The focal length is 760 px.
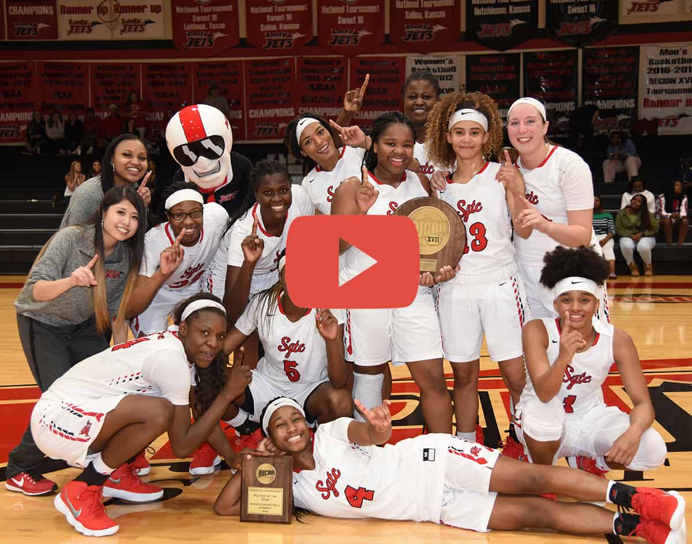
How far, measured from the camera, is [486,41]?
610 inches

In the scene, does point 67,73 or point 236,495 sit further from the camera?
point 67,73

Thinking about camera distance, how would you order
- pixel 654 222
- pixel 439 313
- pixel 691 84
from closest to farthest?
pixel 439 313 < pixel 654 222 < pixel 691 84

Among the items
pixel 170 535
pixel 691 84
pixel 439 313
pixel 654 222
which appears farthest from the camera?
pixel 691 84

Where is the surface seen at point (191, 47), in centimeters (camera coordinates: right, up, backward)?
(-329, 477, -1616)

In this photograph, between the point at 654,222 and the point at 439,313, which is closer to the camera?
the point at 439,313

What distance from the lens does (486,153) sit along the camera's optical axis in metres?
4.31

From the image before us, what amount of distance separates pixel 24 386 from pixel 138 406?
2.90m

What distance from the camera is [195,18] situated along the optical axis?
16.2m

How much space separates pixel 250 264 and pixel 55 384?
120 centimetres

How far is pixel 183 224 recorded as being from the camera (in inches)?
172

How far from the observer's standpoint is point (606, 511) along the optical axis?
337cm

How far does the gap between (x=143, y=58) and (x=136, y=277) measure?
13365 mm

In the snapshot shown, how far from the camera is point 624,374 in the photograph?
379 cm

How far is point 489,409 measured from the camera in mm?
5262

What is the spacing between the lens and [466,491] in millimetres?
3512

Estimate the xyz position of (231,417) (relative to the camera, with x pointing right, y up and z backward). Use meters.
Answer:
(-0.68, -0.87, -4.55)

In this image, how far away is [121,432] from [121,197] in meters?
1.22

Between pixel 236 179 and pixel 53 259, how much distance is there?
1.33 metres

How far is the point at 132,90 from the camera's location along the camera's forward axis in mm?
16156

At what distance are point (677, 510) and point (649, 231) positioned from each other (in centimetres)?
941

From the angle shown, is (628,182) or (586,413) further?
(628,182)

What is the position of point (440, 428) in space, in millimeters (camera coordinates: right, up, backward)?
(513, -843, -4113)
